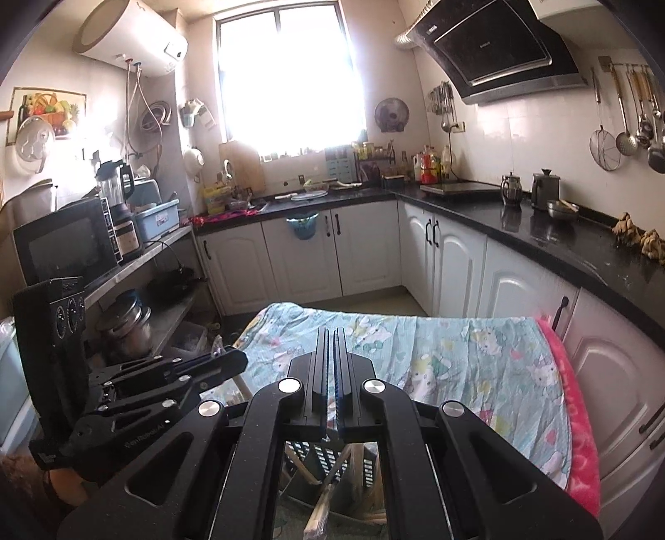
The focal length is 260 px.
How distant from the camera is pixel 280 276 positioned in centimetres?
157.3

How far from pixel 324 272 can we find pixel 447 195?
0.876 metres

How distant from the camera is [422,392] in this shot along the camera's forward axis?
1.287ft

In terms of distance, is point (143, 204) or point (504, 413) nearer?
point (504, 413)

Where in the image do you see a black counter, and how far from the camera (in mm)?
(540, 236), 522 mm

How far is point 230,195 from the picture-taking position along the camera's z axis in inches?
66.85

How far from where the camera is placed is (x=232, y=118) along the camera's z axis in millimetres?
1662

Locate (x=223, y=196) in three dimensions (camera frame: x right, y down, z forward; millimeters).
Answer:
(-780, -563, 1703)

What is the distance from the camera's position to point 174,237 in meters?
1.129

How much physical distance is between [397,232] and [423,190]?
1.201 feet

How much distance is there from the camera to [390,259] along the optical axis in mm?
1618

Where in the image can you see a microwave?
(61, 248)

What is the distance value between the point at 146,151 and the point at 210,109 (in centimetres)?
62.7

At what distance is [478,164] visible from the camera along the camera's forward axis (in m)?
1.317

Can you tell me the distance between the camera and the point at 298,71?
1582 mm

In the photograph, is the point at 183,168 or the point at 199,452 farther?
the point at 183,168

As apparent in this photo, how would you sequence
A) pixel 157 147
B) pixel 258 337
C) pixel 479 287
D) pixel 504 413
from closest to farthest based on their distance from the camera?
pixel 504 413
pixel 258 337
pixel 479 287
pixel 157 147

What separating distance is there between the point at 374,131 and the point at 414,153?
36.3 centimetres

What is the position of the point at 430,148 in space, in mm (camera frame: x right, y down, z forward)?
(714, -887, 1567)
